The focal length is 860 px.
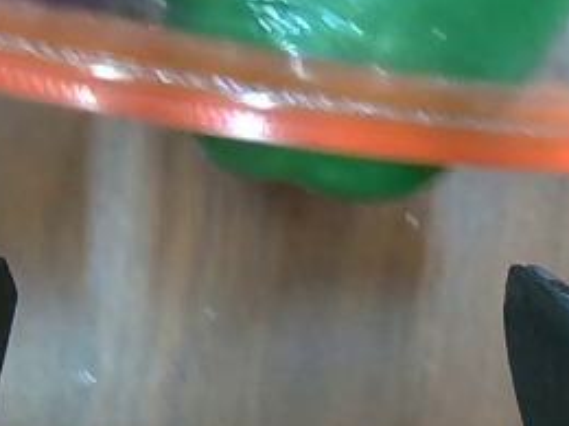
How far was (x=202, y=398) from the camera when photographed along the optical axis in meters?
0.193

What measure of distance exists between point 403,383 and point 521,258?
0.039m

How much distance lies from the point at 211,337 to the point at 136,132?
48 millimetres

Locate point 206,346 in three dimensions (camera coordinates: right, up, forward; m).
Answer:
(-0.017, -0.029, 0.190)

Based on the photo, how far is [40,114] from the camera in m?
0.173

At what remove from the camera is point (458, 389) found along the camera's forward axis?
19.9 centimetres

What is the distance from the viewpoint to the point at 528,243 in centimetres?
19.1

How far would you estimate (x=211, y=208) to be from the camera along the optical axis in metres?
0.181

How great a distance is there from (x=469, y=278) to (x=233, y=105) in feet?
0.264

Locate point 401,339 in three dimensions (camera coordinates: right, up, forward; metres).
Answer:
(0.026, -0.028, 0.194)

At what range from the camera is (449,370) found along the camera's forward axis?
197 millimetres

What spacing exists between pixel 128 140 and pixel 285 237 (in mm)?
39

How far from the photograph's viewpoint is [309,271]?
0.615 ft

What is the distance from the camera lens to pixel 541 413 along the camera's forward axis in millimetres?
130

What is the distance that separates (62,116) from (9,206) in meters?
0.022

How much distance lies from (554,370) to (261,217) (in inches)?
3.04

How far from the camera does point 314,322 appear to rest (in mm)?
191

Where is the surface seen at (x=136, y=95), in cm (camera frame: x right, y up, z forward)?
(-2.4, 1.9, 13.6)
